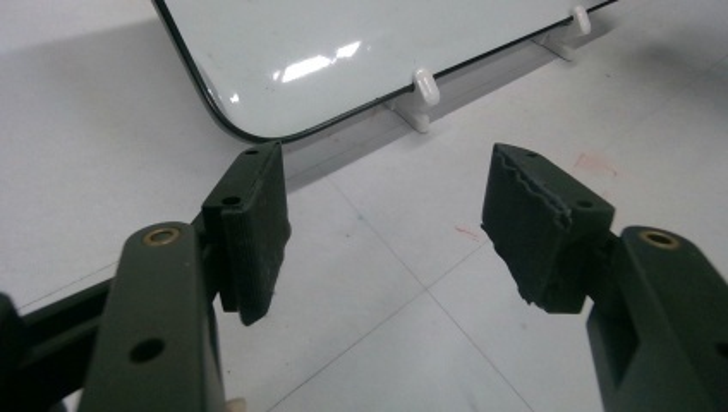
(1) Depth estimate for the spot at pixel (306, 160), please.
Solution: 21.8 centimeters
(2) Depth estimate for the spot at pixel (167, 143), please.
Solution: 21.4 centimeters
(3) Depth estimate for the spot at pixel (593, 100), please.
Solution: 28.6 centimeters
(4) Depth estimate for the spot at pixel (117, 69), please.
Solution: 24.5 centimeters
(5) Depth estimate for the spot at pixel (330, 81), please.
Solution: 19.5 centimeters
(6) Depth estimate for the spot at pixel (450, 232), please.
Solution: 20.0 centimeters
